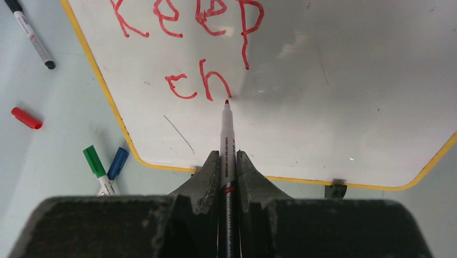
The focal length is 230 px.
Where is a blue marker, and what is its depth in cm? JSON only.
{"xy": [117, 163], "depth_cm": 29.2}
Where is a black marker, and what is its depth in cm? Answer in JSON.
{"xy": [32, 35], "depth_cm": 32.7}
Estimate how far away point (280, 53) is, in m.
0.159
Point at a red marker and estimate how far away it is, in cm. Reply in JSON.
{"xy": [227, 134], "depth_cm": 14.4}
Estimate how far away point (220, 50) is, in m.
0.164
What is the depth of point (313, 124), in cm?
19.5
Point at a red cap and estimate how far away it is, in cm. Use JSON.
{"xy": [26, 117], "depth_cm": 31.4}
